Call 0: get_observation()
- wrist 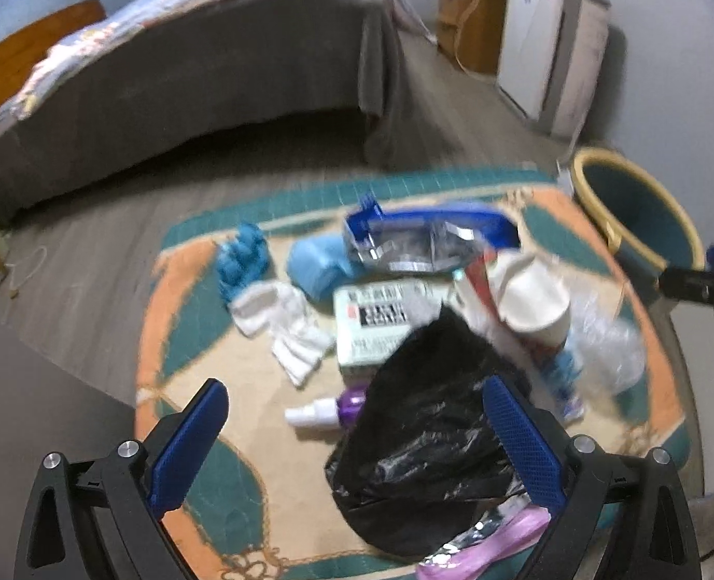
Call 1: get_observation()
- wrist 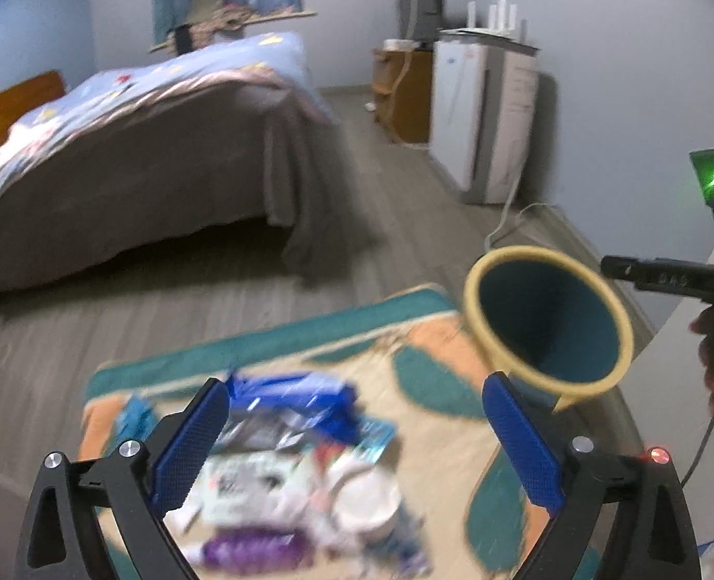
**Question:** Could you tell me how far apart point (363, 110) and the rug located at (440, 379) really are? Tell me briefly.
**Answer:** About 223.9 cm, straight-line.

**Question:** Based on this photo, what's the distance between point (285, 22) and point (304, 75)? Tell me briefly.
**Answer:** Roughly 241.2 cm in a straight line.

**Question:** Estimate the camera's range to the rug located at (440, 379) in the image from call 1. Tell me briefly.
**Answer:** 33.0 cm.

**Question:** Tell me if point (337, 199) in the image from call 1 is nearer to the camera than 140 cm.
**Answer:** yes

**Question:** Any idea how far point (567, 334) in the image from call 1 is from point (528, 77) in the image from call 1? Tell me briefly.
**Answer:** Somewhere around 81.1 cm.

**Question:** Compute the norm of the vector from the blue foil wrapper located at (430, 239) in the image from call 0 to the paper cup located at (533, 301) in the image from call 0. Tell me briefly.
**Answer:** About 10.9 cm apart.

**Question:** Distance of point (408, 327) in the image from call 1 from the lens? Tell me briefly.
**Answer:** Approximately 37.8 cm.

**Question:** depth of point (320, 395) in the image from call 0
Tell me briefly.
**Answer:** The depth is 23.3 cm.

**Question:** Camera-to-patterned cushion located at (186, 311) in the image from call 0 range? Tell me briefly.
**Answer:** Somewhere near 27.5 cm.

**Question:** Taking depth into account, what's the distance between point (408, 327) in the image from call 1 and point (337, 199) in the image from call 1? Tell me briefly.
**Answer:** ~80.7 cm

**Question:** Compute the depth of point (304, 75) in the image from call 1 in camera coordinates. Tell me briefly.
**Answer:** Somewhere near 68.0 cm.

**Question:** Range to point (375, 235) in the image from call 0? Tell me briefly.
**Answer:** Close to 26.7 cm.

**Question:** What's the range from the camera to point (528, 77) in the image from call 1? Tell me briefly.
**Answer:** Approximately 73.2 cm.

